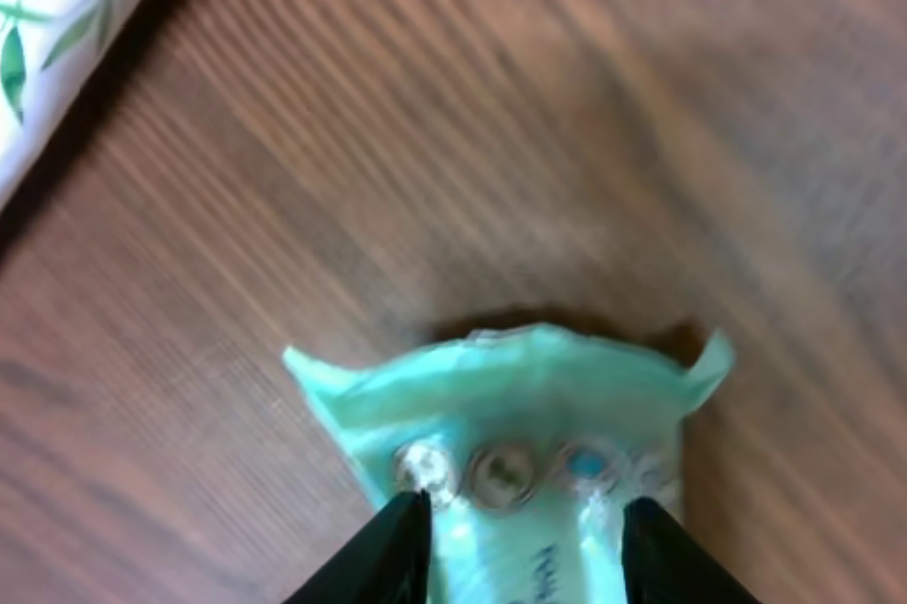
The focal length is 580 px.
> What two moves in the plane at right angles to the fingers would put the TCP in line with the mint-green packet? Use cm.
left by 0.2 cm, up by 0.7 cm
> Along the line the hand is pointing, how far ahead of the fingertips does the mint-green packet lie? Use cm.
1.9 cm
